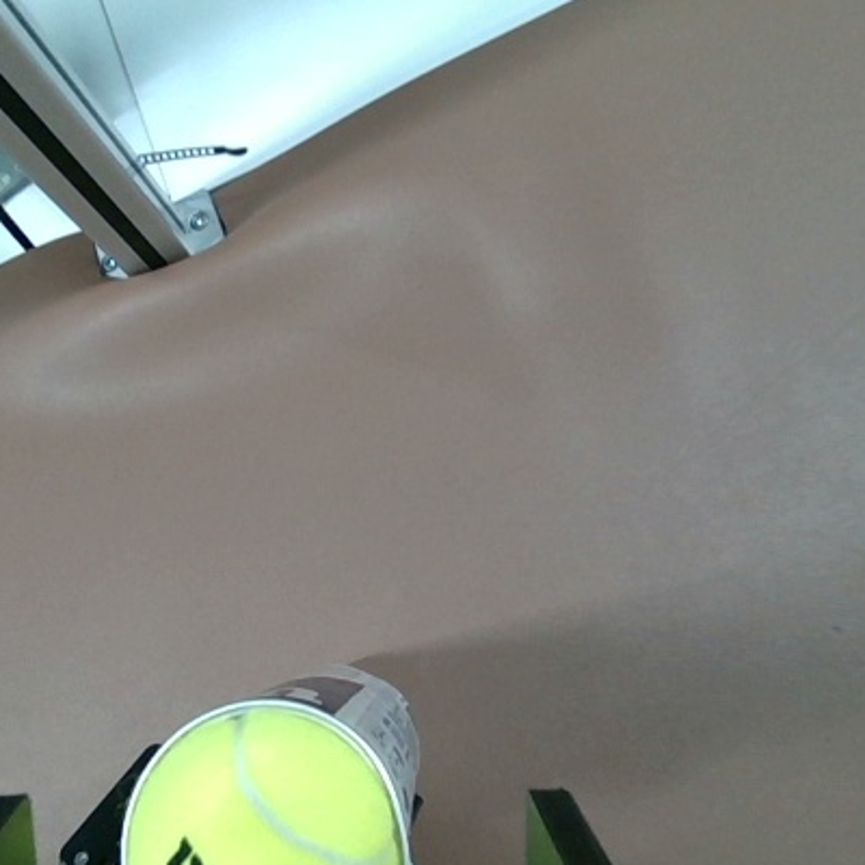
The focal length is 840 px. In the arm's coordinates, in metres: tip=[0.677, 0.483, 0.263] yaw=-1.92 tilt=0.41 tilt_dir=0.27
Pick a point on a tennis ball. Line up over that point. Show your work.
Tennis ball: pixel (260, 844)
Spot straight below the gripper: (280, 805)
Offset right in the image ≈ -0.001 m
Offset up in the image ≈ -0.004 m
Image right, in the arm's axes = (cos(yaw), sin(yaw)) = (cos(-1.92), sin(-1.92)) = (-0.342, -0.940)
Image up, in the arm's axes = (-sin(yaw), cos(yaw)) = (0.940, -0.342)
Move = offset right * image right + offset up * image up = -0.001 * (-0.342, -0.940) + (-0.004) * (0.940, -0.342) = (-0.003, 0.002) m
Target = tip + move = (0.677, 0.483) + (-0.003, 0.002) = (0.674, 0.485) m
Distance to move = sqrt((-0.003)^2 + 0.002^2) = 0.004 m
Already lined up (within 0.02 m)? 0.004 < 0.02, so yes
